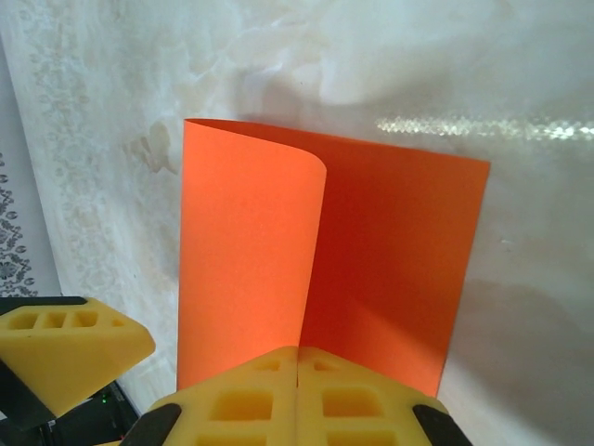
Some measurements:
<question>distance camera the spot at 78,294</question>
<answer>49.6 centimeters</answer>
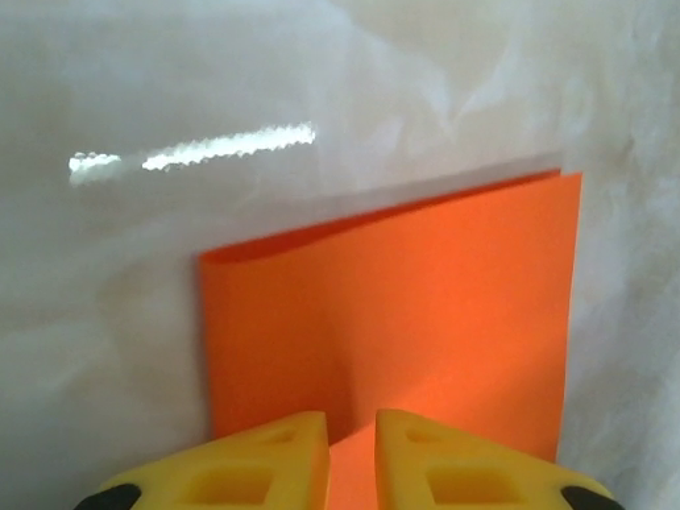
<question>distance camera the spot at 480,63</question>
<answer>10.0 centimeters</answer>
